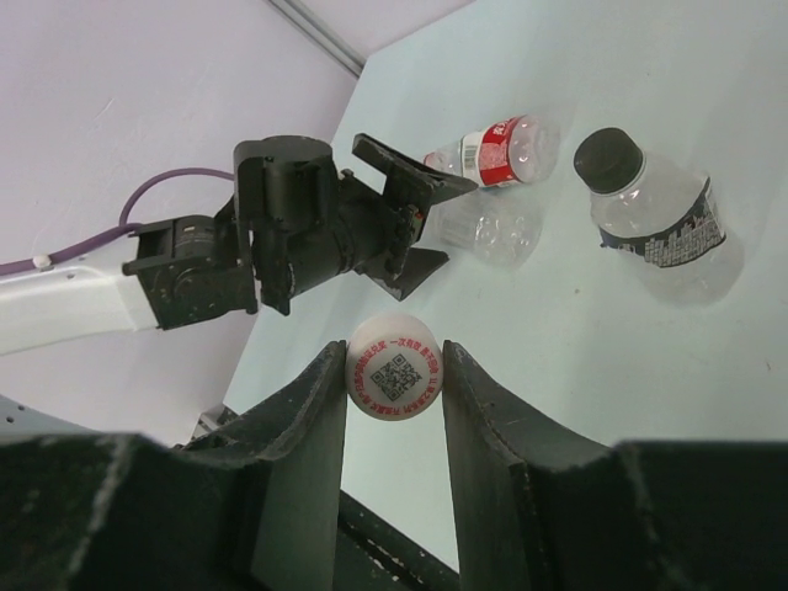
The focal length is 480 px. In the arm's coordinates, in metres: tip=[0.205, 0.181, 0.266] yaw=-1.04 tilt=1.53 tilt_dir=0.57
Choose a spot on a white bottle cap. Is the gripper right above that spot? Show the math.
White bottle cap: at (395, 357)
Spot straight below the gripper: (395, 352)
Offset right in the image ≈ 0.010 m
Offset up in the image ≈ -0.009 m
Image right, in the arm's axes = (cos(yaw), sin(yaw)) = (cos(-1.04), sin(-1.04)) = (0.506, -0.862)
Image up, in the arm's axes = (-sin(yaw), cos(yaw)) = (0.862, 0.506)
Move = offset right · image right + offset up · image up = 0.010 · (0.506, -0.862) + (-0.009) · (0.862, 0.506) = (-0.003, -0.013) m
Target = tip + move = (0.205, 0.181) + (-0.003, -0.013) = (0.202, 0.168) m
Distance to move = √((-0.003)² + (-0.013)²) = 0.013 m
Lined up (within 0.02 m)? 0.013 < 0.02, so yes
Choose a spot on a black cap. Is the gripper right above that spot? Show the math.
Black cap: at (608, 160)
Spot straight below the gripper: (395, 352)
Offset right in the image ≈ 0.057 m
Offset up in the image ≈ 0.123 m
Image right, in the arm's axes = (cos(yaw), sin(yaw)) = (cos(-1.04), sin(-1.04)) = (0.506, -0.862)
Image up, in the arm's axes = (-sin(yaw), cos(yaw)) = (0.862, 0.506)
Move = offset right · image right + offset up · image up = 0.057 · (0.506, -0.862) + 0.123 · (0.862, 0.506) = (0.135, 0.013) m
Target = tip + move = (0.205, 0.181) + (0.135, 0.013) = (0.340, 0.194) m
Distance to move = √(0.135² + 0.013²) = 0.136 m
Lined up (within 0.02 m)? 0.136 ≥ 0.02, so no
